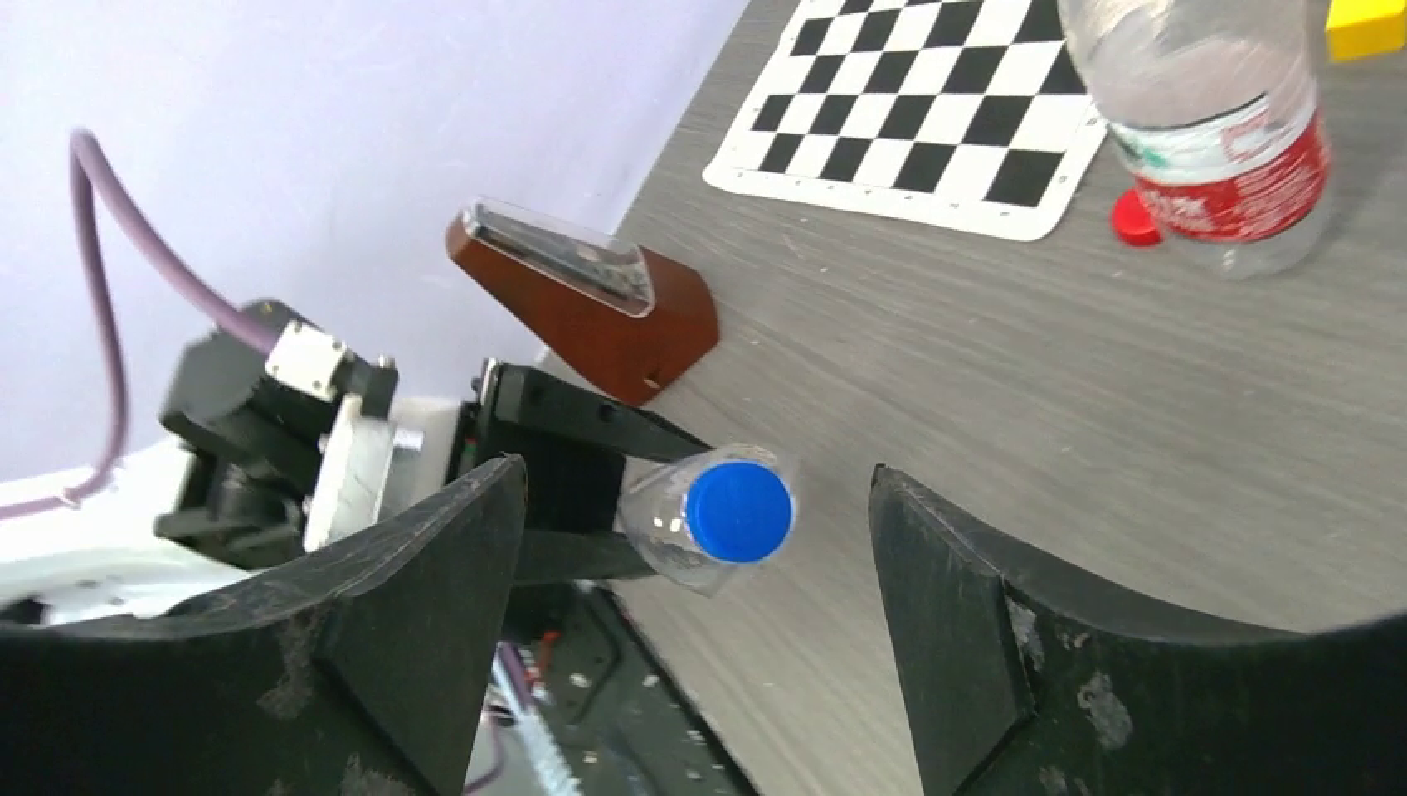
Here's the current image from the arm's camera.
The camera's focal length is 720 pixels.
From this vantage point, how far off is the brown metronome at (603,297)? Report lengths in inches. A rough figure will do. 20
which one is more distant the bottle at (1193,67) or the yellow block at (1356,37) yellow block
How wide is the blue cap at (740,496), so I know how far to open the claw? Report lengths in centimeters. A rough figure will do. 3
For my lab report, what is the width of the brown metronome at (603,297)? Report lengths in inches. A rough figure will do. 4
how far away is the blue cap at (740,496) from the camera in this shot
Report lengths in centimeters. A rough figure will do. 21
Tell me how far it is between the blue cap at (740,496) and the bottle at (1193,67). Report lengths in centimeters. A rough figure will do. 20
